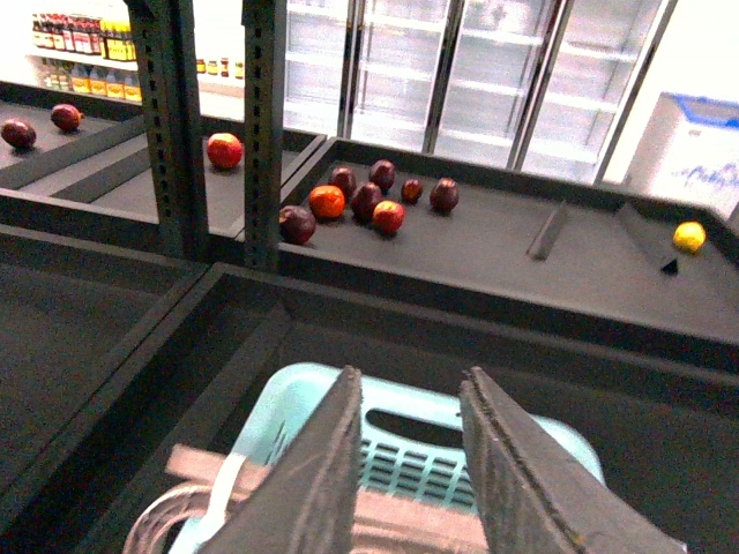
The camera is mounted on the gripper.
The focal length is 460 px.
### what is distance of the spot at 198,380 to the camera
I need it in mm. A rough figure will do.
646 mm from the camera.

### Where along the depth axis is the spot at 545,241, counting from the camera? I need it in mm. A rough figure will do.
I'd say 1081 mm.

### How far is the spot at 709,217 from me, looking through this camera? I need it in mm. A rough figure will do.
That's 1215 mm.

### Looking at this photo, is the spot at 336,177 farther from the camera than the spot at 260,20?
yes

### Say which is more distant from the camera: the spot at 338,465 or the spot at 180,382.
The spot at 180,382 is the farther one.

